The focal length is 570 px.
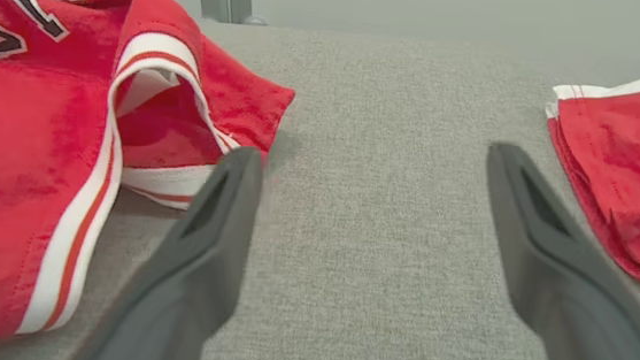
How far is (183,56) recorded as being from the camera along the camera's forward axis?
0.235 meters

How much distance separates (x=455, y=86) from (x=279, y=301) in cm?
22.3

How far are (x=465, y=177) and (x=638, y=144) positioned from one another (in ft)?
0.312

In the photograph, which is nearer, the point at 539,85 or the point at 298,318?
the point at 298,318

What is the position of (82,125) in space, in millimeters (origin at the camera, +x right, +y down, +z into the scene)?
(-103, -24, 250)

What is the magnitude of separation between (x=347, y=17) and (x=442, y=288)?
2.060 feet

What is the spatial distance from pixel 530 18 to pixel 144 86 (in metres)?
0.695

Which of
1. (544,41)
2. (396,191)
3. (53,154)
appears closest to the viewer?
(53,154)

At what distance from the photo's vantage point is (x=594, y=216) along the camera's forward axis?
0.287 meters

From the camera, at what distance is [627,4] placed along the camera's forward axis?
0.757 m

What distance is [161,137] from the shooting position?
0.836 feet

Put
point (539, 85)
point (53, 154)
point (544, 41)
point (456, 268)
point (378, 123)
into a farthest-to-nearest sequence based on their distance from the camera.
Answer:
point (544, 41) → point (539, 85) → point (378, 123) → point (456, 268) → point (53, 154)

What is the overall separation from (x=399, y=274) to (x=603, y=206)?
4.44 inches

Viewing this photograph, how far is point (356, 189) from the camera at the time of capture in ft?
0.986

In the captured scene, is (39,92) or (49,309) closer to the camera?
(49,309)

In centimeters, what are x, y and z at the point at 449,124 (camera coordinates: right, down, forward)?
(8.3, -3.5, 35.7)

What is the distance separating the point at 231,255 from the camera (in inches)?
3.56

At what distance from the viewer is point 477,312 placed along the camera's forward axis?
246 millimetres

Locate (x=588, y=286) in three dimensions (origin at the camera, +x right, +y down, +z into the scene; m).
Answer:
(0.035, 0.014, 0.074)

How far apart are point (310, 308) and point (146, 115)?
111 mm

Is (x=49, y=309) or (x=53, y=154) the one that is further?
(x=53, y=154)

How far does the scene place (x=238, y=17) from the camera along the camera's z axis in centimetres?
82.3

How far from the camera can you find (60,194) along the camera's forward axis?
231 millimetres
